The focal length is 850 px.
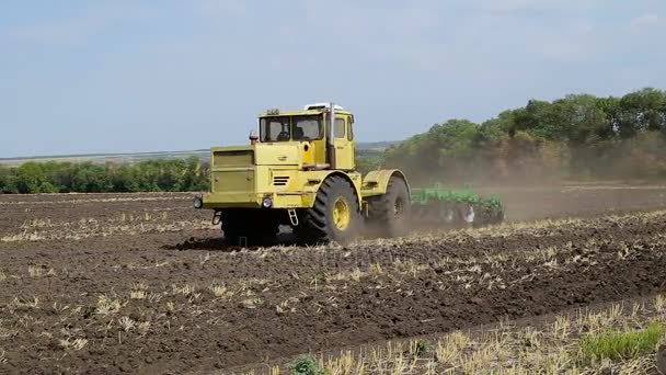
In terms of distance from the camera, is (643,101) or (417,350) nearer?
(417,350)

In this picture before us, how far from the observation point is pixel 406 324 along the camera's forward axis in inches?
382

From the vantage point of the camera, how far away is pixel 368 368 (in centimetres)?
742

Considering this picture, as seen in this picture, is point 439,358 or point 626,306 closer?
point 439,358

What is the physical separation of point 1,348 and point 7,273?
498 centimetres

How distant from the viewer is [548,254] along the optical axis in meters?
14.0

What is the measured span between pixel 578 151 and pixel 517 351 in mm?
39232

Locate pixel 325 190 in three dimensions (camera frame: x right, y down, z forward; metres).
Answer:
(-0.13, 0.05, 16.11)

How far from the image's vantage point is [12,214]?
99.0 feet

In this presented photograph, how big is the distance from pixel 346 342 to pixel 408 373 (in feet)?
6.46

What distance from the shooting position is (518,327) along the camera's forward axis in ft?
31.0

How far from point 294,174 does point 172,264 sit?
11.6 ft

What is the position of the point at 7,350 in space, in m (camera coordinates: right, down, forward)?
(-3.15, 1.57, 8.25)

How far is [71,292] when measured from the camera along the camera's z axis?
1076 centimetres

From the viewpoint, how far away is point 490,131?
4688cm

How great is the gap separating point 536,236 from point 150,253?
755cm

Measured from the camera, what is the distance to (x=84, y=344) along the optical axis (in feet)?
27.6

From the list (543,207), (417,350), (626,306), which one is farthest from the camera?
(543,207)

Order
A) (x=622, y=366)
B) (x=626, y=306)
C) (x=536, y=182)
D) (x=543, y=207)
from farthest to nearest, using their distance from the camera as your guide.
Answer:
1. (x=536, y=182)
2. (x=543, y=207)
3. (x=626, y=306)
4. (x=622, y=366)

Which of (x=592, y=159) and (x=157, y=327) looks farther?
(x=592, y=159)

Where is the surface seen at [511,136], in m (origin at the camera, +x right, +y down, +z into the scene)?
(9.40, -2.69, 45.16)

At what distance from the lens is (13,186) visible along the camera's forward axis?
62.5 meters

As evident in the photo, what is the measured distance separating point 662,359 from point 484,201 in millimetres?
14990
